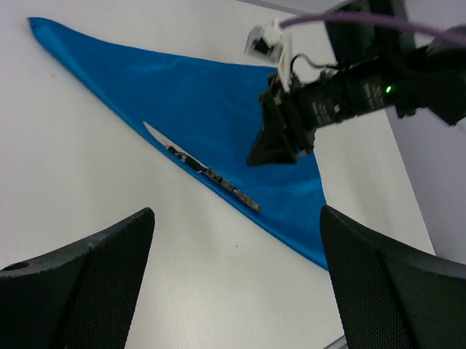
The side of the gripper that the knife seen at (200, 168) is on is the left.
The fingertips would come level with the knife seen at (200, 168) after a forward move of 218 millimetres.
